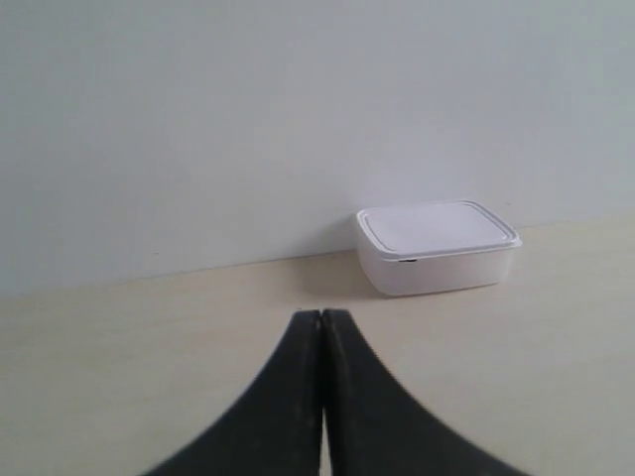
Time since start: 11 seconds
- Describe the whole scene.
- A light tan surface meets a plain, pale wall. A white rectangular container with a lid stands near the wall on the right, and the rest of the surface is empty. The dark, pointed tips of a gripper reach in from the bottom of the view.
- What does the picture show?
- A white lidded container sits on a light wooden-looking surface against a pale wall, with dark gripper fingers in the foreground.
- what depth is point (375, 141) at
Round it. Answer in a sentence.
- Point (375, 141) sits 62cm from the camera.
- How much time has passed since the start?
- 11 seconds
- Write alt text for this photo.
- A white box with a lid on a pale surface beside a plain wall, seen from above a dark gripper.
